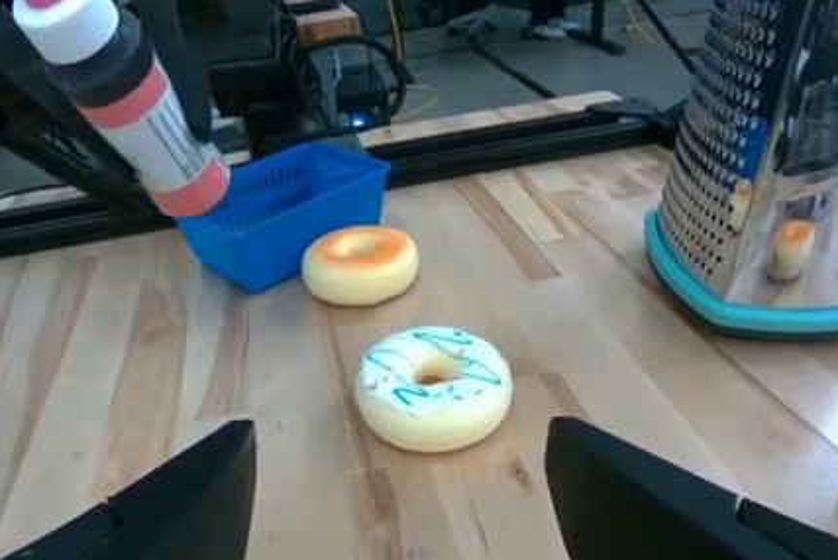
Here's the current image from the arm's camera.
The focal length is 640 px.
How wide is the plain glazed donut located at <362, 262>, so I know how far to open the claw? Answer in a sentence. It measures about 7.9 centimetres.
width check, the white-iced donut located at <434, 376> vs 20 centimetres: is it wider nope
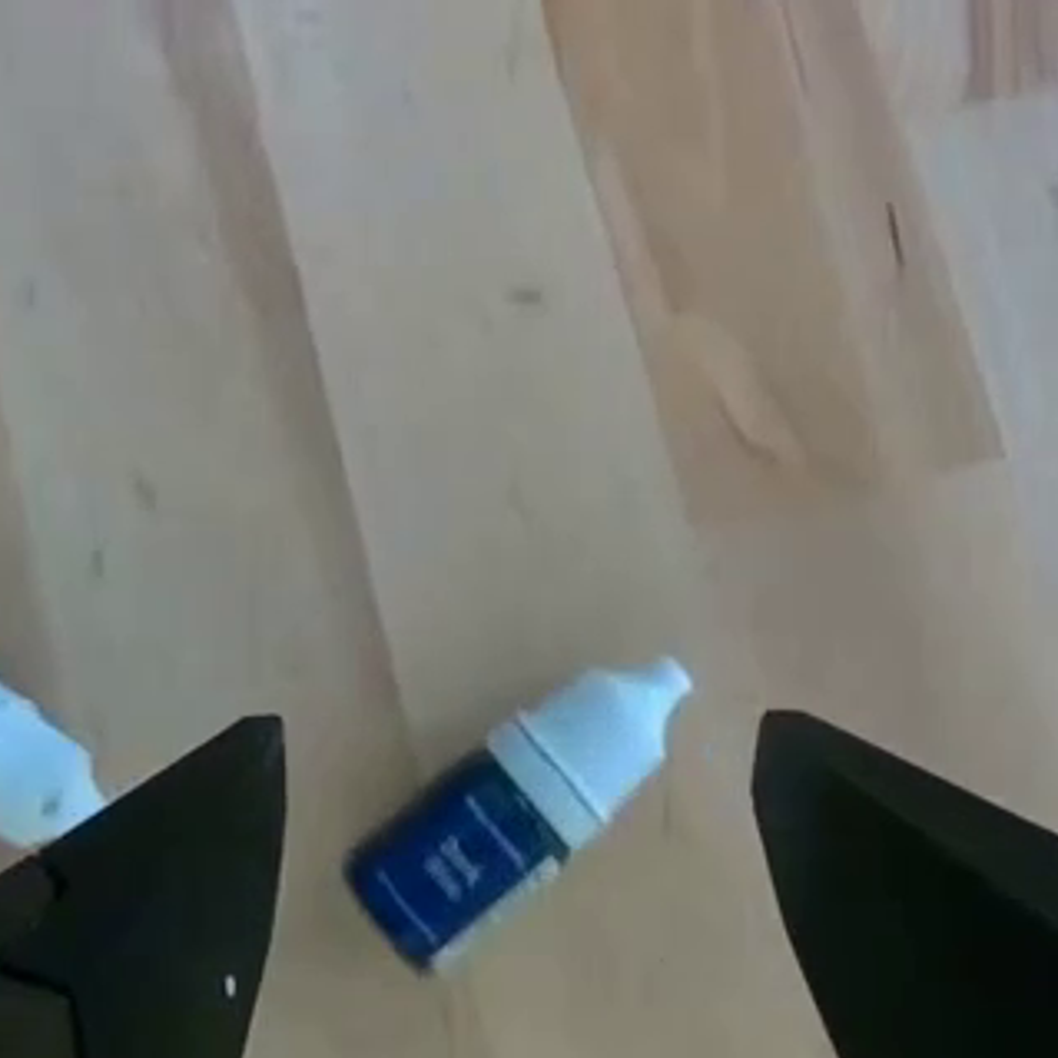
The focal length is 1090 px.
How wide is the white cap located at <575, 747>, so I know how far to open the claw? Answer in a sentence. It measures about 1.5 centimetres.
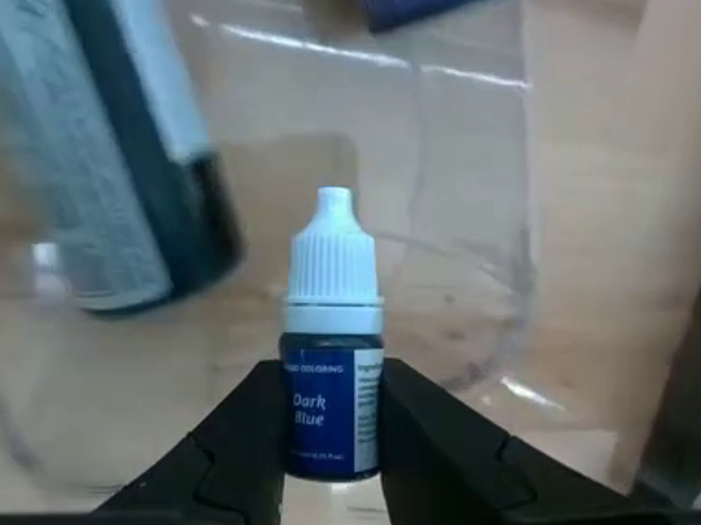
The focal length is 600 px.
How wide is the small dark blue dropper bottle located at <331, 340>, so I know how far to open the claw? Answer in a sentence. It measures about 1.6 centimetres.
